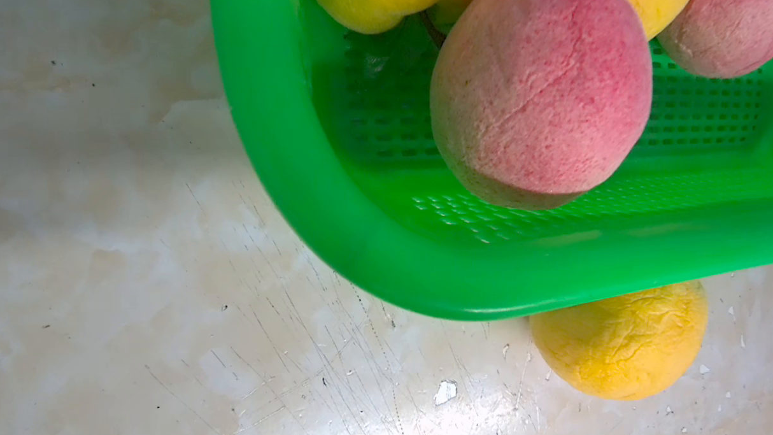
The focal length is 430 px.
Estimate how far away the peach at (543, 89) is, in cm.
12.6
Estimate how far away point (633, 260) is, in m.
0.126
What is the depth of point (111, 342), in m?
0.165
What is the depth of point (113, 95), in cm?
15.6
